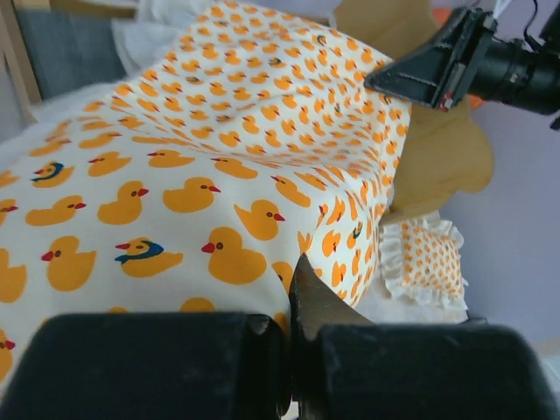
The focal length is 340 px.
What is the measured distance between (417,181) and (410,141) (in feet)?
0.22

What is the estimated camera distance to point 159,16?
1.319 feet

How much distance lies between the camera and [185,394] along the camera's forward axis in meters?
0.03

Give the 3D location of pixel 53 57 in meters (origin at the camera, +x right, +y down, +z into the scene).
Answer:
(-0.225, -0.150, 0.330)

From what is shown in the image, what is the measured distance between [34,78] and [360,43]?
1.101ft

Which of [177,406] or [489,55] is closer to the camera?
[177,406]

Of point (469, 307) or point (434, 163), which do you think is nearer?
point (434, 163)

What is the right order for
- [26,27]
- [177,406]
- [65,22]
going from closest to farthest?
[177,406] < [26,27] < [65,22]

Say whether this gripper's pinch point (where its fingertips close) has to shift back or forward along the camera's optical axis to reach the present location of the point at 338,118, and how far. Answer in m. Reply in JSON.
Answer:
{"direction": "forward", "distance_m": 0.193}

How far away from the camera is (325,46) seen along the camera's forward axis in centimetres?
37.4

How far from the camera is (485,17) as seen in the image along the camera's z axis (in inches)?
12.85

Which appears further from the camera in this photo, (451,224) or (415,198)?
(451,224)

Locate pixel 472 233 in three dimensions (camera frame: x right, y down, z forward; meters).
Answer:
(0.474, 0.057, 0.853)

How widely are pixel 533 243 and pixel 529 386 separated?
90.5 centimetres

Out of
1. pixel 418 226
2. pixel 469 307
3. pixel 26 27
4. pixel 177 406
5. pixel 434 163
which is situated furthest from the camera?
pixel 469 307

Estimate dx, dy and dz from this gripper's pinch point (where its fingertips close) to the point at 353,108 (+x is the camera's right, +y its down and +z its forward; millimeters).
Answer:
(74, -130, 221)

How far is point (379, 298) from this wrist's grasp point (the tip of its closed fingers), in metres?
0.54

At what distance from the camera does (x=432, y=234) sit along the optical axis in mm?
723

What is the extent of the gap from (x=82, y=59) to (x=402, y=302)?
25.39 inches

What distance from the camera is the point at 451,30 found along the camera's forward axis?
34.2 centimetres

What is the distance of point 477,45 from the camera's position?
0.34 m

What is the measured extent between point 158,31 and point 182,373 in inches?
17.55

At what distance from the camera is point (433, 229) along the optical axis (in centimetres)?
75.8

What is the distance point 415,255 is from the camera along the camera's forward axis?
0.66 metres

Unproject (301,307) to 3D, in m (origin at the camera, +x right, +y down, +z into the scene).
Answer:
(0.004, 0.023, 0.081)

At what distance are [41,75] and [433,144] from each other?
1.653ft

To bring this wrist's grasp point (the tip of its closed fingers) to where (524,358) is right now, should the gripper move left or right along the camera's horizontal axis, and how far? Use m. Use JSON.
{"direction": "right", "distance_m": 0.021}
